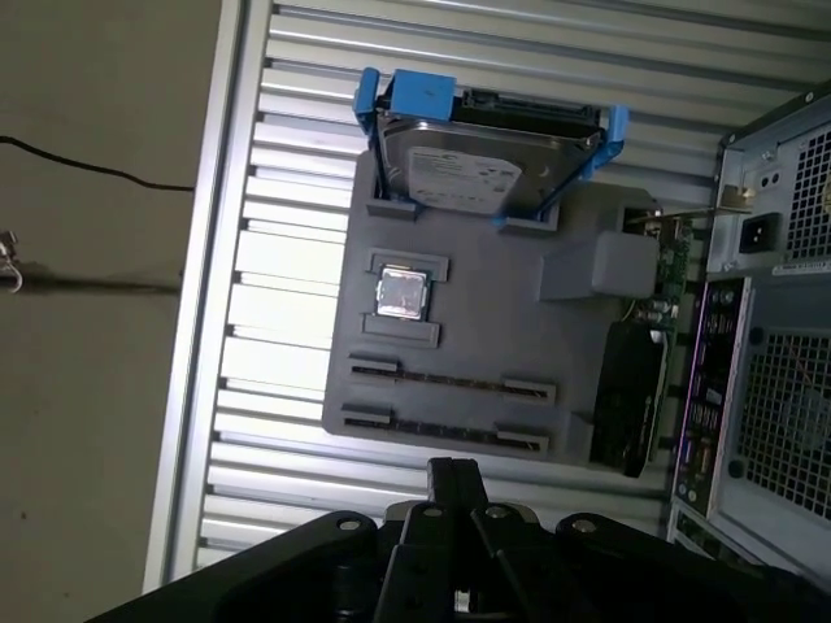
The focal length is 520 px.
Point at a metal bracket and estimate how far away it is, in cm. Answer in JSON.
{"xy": [696, 212], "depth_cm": 26.8}
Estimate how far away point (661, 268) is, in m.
0.314
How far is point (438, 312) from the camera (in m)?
0.367
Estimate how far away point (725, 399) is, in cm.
32.6
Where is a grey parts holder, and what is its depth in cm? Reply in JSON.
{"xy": [571, 326], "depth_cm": 36.9}
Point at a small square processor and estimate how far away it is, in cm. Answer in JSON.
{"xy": [400, 292], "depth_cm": 35.7}
